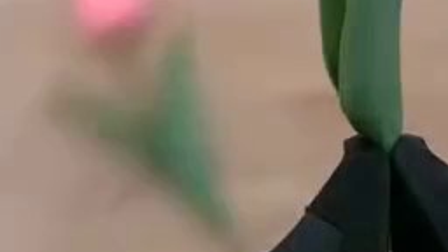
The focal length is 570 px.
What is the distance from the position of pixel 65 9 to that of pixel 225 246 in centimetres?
15.2

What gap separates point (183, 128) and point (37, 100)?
72 mm

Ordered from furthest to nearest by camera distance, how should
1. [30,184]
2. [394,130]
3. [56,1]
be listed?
[56,1]
[30,184]
[394,130]

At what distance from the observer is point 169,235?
29.5 cm

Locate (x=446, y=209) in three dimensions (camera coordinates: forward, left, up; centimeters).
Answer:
(7.0, -2.8, -1.1)

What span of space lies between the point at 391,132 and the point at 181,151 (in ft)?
0.709

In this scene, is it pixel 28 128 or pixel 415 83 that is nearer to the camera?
pixel 28 128

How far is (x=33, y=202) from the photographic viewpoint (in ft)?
0.946

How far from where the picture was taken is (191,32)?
0.330m

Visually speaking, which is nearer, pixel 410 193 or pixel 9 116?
pixel 410 193

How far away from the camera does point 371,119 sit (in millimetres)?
100

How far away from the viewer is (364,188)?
0.078 meters

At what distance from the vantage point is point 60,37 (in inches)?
12.37

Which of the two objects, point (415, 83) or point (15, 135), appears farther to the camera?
point (415, 83)

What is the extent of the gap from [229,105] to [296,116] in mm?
39

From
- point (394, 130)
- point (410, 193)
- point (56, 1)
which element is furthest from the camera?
point (56, 1)

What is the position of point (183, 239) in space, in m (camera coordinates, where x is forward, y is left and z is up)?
(0.296, 0.019, -0.055)

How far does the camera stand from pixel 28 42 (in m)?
0.310

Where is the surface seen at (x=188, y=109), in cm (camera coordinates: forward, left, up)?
(31.7, 1.8, 1.0)

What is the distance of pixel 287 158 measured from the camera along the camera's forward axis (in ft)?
1.049

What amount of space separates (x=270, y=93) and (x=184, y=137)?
5.5cm

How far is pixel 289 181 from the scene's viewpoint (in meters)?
0.315
